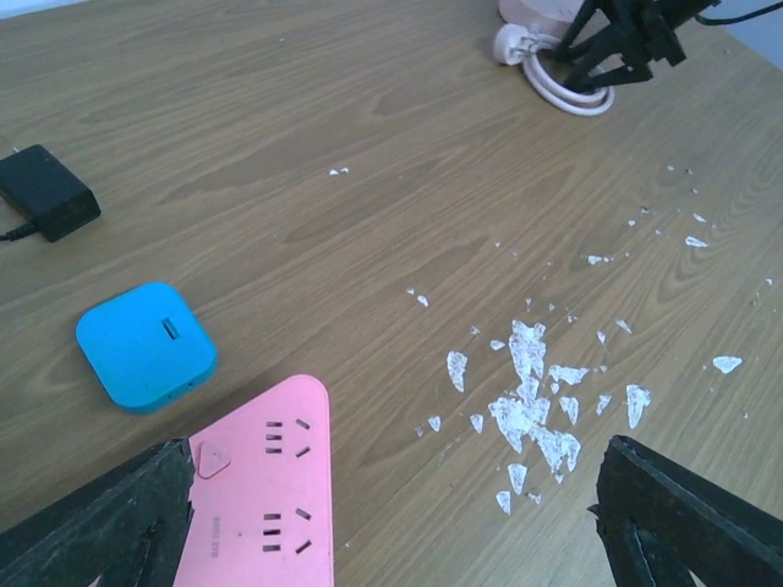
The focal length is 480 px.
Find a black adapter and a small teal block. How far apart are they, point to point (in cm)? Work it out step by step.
Black adapter: pixel (55, 204), depth ≈ 27.4 cm
Small teal block: pixel (148, 349), depth ≈ 25.6 cm
Difference in the image plane ≈ 10.3 cm
Depth difference = 27.4 - 25.6 = 1.8 cm
Straight-line distance = sqrt(difference in the image plane^2 + depth difference^2) = sqrt(10.3^2 + 1.8^2) = 10.5 cm
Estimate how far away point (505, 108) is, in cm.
45.6
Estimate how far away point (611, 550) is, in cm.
9.1
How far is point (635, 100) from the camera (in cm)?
51.6
